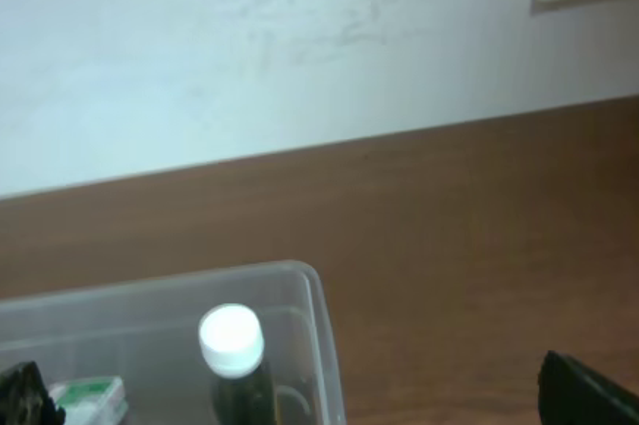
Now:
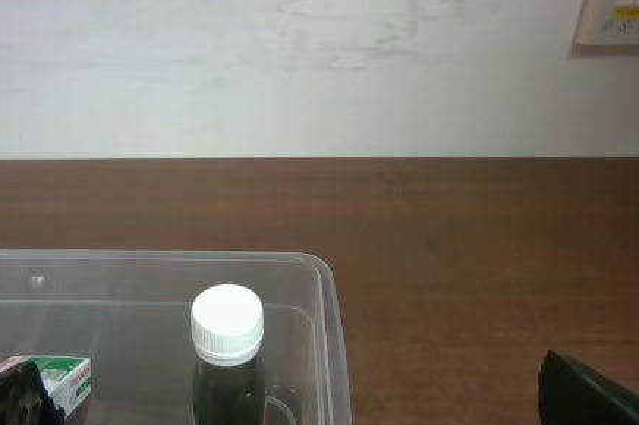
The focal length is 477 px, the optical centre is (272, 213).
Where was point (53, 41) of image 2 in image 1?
[36, 78]
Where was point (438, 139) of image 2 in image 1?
[418, 112]
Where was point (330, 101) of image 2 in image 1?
[308, 93]
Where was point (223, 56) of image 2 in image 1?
[199, 66]
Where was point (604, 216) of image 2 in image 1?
[581, 166]
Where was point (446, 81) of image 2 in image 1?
[416, 56]
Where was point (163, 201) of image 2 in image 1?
[165, 215]
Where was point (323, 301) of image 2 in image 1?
[313, 303]
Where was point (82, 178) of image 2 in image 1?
[86, 203]
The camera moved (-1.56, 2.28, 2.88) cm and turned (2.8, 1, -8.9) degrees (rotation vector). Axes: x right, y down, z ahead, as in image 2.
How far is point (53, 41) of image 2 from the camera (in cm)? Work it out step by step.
In image 1: (36, 78)
Lens distortion: small
Without the rotation = (36, 78) rotated by (-2.8, -1, 8.9) degrees = (51, 67)
Parallax in y = 67 − 41 = 26 px
Pixels from centre = 67 − 213 = -146 px
Depth = (focal length × move down − pixels from centre × move ahead) ÷ parallax = (477 × 2.28 − (-146) × 2.88) ÷ 26 = (1087.56 − (-420.48)) ÷ 26 = 1508.04 ÷ 26 = 58.0 cm
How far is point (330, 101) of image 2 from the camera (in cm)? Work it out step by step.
In image 1: (308, 93)
Lens distortion: small
Without the rotation = (308, 93) rotated by (-2.8, -1, 8.9) degrees = (315, 124)
Parallax in y = 124 − 101 = 23 px
Pixels from centre = 124 − 213 = -89 px
Depth = (focal length × move down − pixels from centre × move ahead) ÷ parallax = (477 × 2.28 − (-89) × 2.88) ÷ 23 = (1087.56 − (-256.32)) ÷ 23 = 1343.88 ÷ 23 = 58.4 cm
